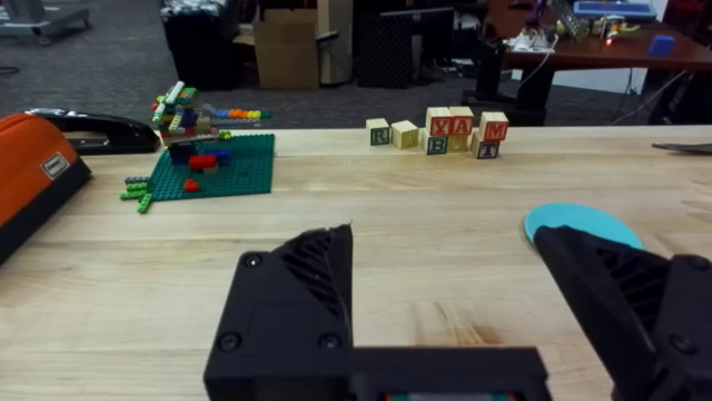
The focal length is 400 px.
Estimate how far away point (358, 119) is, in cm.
280.8
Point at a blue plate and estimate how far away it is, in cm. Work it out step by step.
Position in the image: (552, 215)
Opposite edges: (524, 220), (628, 227)
Size in pixels = sqrt((628 - 524)**2 + (227 - 220)**2) = 104 px
True size ~ 11.2 cm
Distance from the camera = focal length * true size / size in pixels = 400 * 11.2 / 104 = 43.1 cm
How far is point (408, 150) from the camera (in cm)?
60.3
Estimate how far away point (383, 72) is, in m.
3.231
